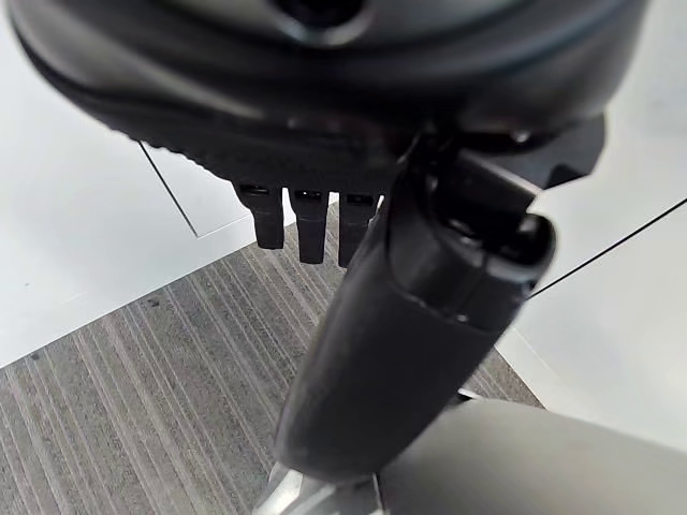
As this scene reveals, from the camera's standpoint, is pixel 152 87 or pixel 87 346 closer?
pixel 152 87

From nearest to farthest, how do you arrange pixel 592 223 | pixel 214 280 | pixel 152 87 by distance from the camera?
pixel 152 87 → pixel 592 223 → pixel 214 280

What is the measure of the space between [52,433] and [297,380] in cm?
73.0

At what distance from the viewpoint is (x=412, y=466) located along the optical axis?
9.0cm

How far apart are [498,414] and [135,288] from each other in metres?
0.710

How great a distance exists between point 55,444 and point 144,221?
1.331 feet

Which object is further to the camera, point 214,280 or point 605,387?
point 214,280

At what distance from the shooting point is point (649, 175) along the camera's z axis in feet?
1.015

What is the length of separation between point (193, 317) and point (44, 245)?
10.77 inches

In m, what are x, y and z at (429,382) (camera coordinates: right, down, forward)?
(0.014, 0.021, 0.061)

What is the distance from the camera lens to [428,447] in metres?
0.092

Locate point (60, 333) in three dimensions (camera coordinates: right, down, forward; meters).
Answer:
(-0.546, 0.116, 0.597)

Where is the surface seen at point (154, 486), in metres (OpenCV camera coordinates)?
(-0.335, 0.357, 0.535)

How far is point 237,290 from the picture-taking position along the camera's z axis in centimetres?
70.4

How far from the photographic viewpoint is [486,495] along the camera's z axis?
0.249 feet

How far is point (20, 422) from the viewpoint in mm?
539

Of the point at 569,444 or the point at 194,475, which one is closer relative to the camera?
the point at 569,444

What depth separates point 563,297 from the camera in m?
0.487

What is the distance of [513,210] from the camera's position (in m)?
0.055

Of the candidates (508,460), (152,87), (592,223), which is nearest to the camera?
(152,87)

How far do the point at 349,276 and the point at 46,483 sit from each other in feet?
2.473

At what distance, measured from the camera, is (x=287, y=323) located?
27.22 inches

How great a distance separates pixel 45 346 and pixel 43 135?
450 mm
